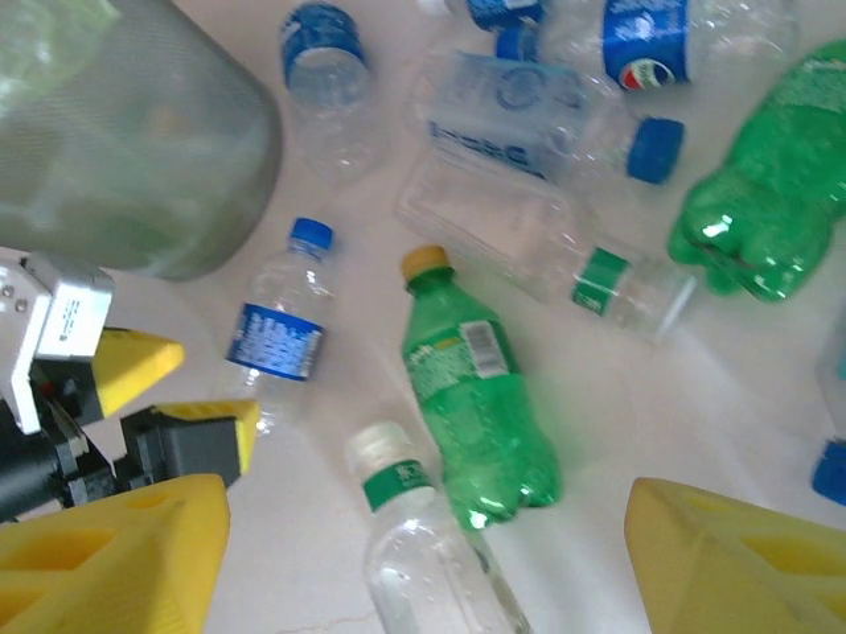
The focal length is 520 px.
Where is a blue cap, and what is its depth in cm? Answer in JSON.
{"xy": [653, 155], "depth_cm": 26.2}
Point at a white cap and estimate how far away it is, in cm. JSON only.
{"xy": [384, 445], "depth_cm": 31.0}
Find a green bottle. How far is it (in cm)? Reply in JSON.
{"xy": [500, 465], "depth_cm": 25.2}
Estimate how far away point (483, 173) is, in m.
0.290
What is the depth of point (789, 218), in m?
0.210
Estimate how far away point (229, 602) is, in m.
0.383
